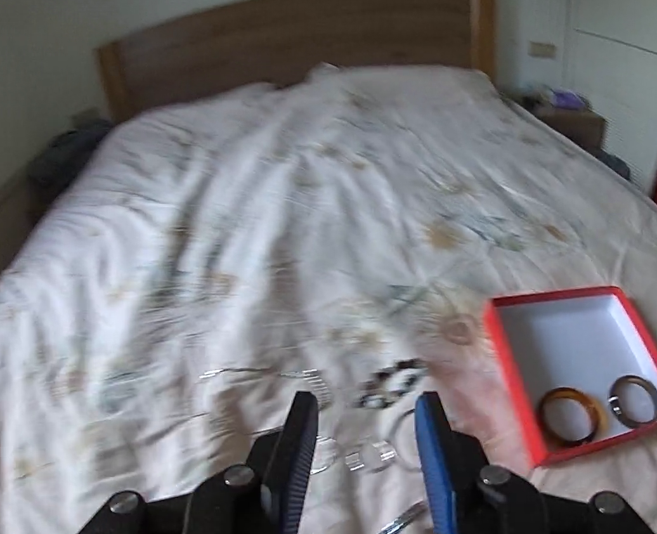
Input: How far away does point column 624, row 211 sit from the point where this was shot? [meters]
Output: 0.614 meters.
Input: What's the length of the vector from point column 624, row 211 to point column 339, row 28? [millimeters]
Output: It comes to 1414 millimeters.
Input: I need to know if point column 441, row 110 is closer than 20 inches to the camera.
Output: Nope
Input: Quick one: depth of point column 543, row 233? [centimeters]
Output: 59.1 centimeters or so.
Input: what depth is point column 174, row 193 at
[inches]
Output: Close to 35.9 inches.
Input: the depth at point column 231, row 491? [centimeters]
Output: I'd estimate 6.9 centimeters.
